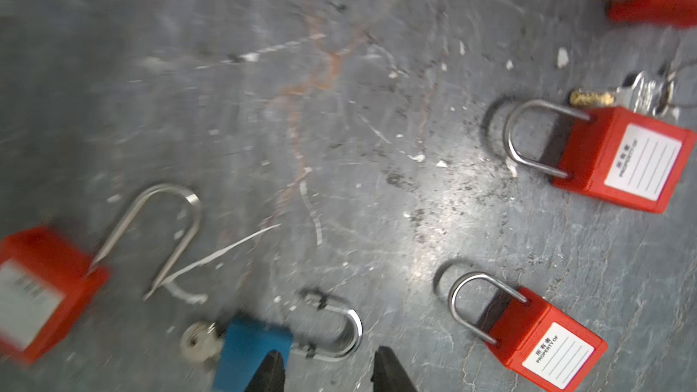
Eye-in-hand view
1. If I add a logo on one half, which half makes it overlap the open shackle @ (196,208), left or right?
left
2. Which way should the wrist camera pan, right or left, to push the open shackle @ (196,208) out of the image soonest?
right
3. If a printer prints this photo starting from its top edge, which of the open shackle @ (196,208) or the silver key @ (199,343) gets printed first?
the open shackle
